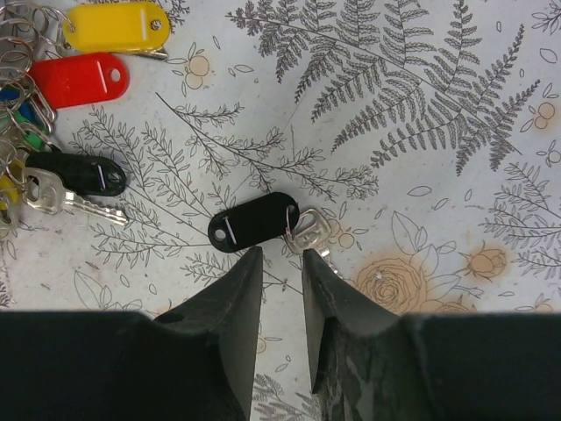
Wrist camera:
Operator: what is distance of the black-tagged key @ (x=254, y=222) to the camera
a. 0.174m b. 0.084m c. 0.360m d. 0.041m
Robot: a. 0.174m
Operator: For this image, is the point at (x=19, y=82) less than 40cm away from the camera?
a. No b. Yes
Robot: b. Yes
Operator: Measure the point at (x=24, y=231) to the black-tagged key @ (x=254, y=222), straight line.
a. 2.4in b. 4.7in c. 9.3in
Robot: b. 4.7in
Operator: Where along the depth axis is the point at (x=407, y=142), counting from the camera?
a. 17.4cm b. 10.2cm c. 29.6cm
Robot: a. 17.4cm
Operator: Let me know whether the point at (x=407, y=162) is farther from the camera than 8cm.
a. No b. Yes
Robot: b. Yes
